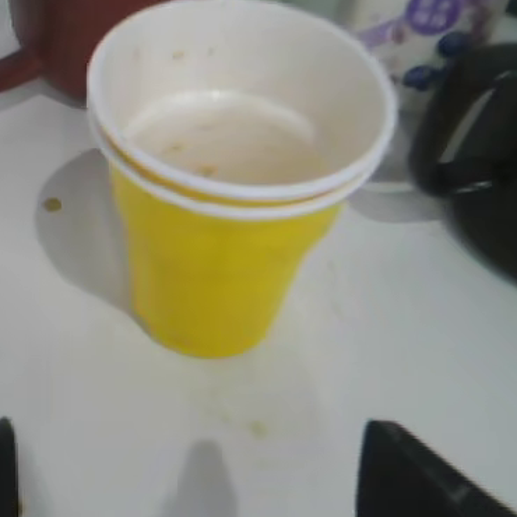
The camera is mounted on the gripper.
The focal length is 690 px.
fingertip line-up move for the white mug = right 9 centimeters, then up 8 centimeters
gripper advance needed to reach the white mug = 17 centimeters
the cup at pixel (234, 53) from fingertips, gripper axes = right 1 centimeter, then up 7 centimeters, then forward 10 centimeters
